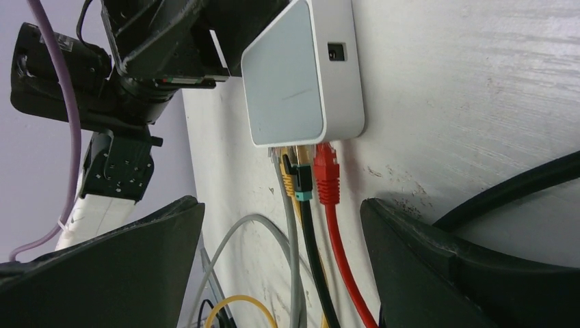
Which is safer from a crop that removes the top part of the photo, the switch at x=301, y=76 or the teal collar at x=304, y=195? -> the teal collar
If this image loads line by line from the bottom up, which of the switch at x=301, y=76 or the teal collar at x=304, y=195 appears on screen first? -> the teal collar
